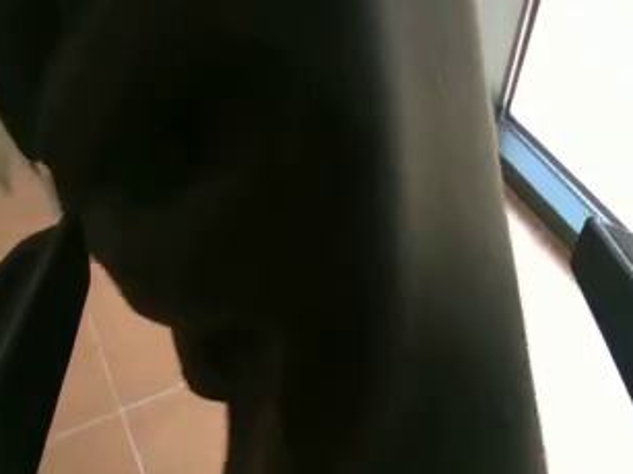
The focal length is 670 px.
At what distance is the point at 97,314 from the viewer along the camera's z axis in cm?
132.8

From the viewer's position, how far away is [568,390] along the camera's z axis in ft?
4.010

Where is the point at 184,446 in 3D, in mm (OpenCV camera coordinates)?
(-233, 371, 1155)

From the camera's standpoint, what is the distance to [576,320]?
4.301 feet

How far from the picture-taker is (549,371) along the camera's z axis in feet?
4.068

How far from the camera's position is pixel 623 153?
1.439 metres

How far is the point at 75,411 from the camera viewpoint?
46.80 inches

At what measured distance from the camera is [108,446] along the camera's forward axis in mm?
1148

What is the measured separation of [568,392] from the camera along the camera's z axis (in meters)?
1.219

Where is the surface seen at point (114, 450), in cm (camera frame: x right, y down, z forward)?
(-35.6, 37.7, 114.3)

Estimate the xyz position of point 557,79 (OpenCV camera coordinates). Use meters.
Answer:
(0.526, -0.343, 1.504)

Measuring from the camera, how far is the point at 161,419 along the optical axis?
1.185m
